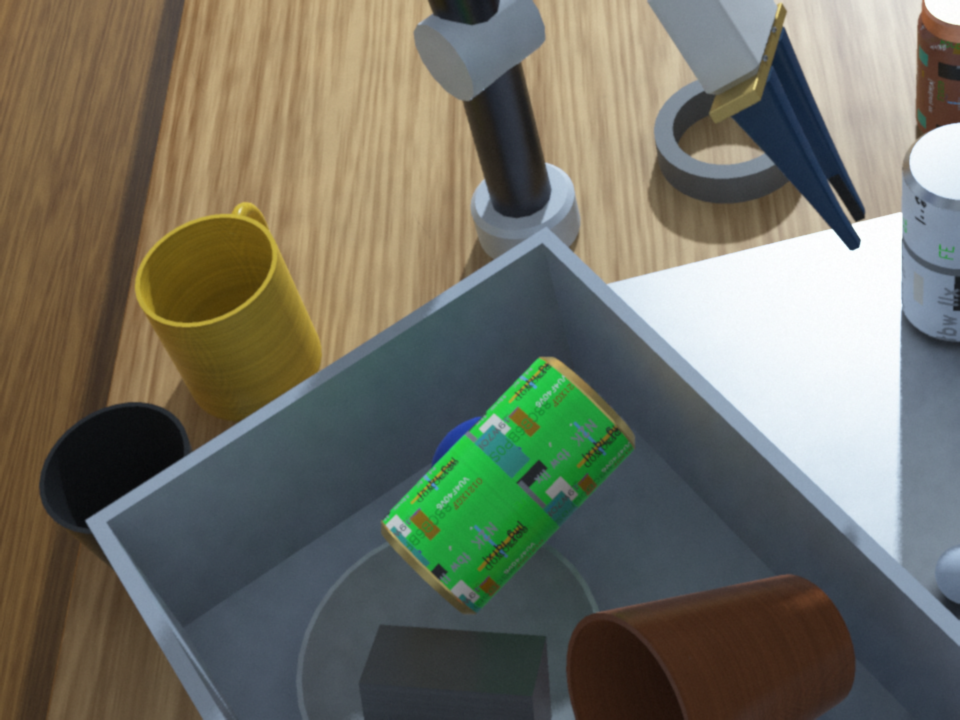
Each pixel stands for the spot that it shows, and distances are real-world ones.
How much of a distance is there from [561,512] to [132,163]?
0.821 metres

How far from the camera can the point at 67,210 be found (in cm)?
129.6

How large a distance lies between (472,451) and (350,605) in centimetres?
15.6

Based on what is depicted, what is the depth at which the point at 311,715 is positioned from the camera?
0.818 meters

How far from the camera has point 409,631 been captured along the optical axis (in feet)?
2.569

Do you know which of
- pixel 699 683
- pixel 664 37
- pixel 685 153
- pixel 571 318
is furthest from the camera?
pixel 664 37

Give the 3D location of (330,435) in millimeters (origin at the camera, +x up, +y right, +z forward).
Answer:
(-42, -84, 880)

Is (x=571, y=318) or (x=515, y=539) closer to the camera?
(x=515, y=539)

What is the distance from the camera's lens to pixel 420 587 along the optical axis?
87.8 cm

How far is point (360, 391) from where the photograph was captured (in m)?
0.871

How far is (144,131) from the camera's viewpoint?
149.3cm

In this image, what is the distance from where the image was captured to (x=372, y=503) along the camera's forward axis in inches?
36.95

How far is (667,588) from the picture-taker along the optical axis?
2.833ft

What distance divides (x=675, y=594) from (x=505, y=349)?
0.175m

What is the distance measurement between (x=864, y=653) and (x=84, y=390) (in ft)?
2.377

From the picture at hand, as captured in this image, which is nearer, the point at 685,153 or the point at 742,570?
the point at 742,570

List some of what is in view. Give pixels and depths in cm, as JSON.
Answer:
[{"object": "mug", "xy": [241, 340], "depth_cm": 94.7}, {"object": "cup", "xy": [714, 656], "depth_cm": 65.0}]

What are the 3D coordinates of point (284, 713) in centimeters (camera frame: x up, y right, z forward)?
(-19.5, -10.8, 86.4)
